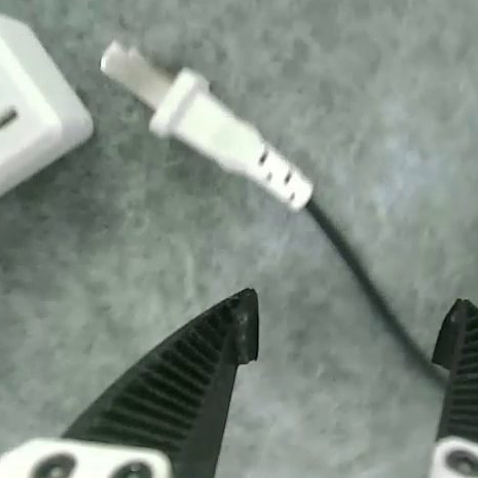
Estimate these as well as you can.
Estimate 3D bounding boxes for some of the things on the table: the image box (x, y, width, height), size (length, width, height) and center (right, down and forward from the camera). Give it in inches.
1. white power plug: [101, 42, 211, 169], [2.2, 0.6, 0.8], [-0.2, -1.1, 4.4] in

